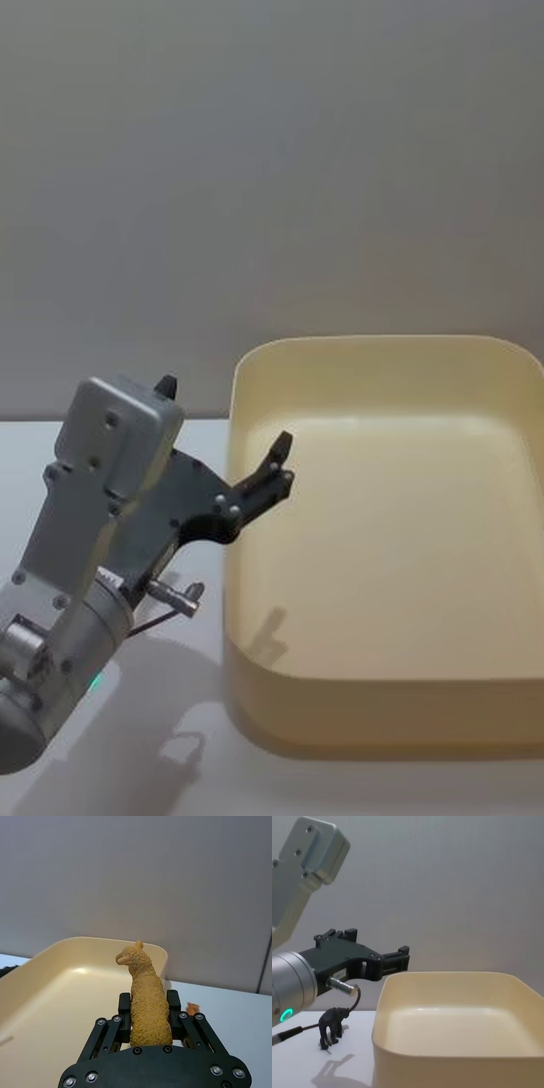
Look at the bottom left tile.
[request] the depth at the yellow llama toy at pixel (146, 991)?
[reply] about 16.3 centimetres
[request] the depth at point (249, 961)?
[reply] about 41.0 centimetres
[request] the depth at point (46, 905)?
[reply] about 50.2 centimetres
[request] the depth at point (84, 961)?
[reply] about 52.3 centimetres
[request] the depth at point (27, 902)?
[reply] about 51.5 centimetres
[request] the depth at point (180, 1017)?
[reply] about 14.9 centimetres
[request] Quick one: depth of point (23, 883)?
[reply] about 49.2 centimetres
